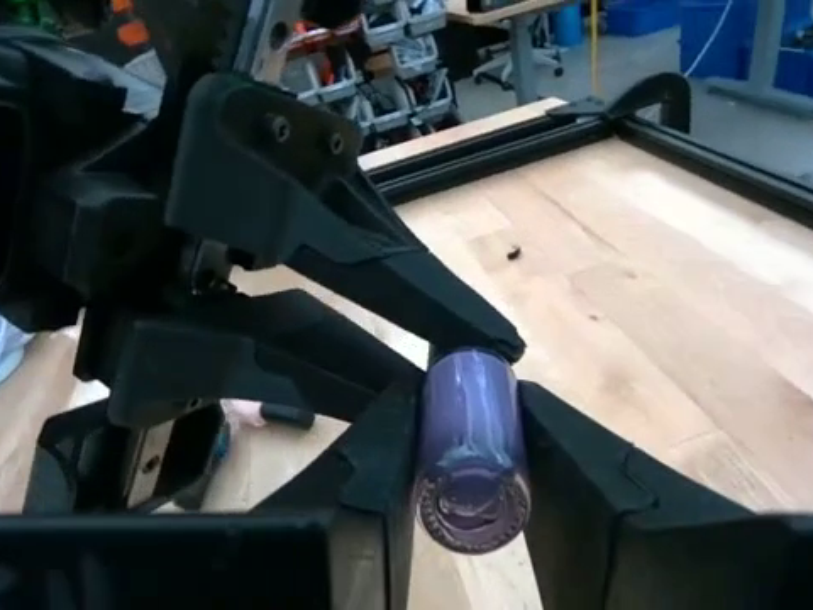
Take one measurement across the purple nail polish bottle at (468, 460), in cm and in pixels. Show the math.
Physical span ≈ 3.6 cm
Opposite edges: (456, 351), (479, 554)
Apparent span = √((479 − 456)² + (554 − 351)²) = 204 px
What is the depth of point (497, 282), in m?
0.40
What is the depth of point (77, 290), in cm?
11.6
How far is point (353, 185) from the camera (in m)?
0.13
